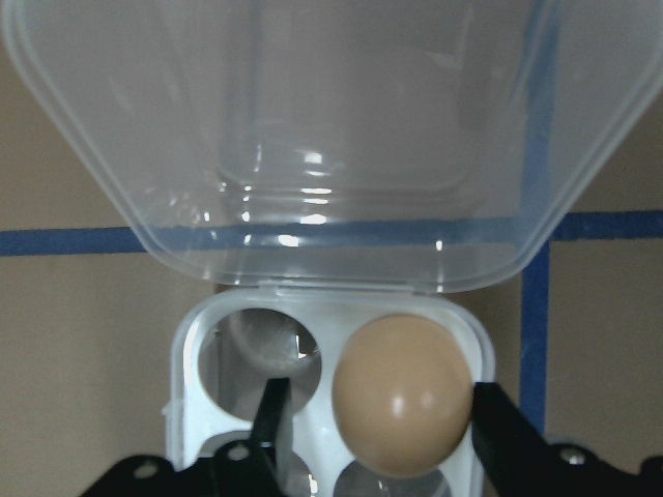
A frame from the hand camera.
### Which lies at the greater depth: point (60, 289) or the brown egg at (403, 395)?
point (60, 289)

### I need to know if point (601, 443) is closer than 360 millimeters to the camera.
yes

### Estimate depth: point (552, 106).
around 165 millimeters

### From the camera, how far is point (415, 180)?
around 170 millimeters

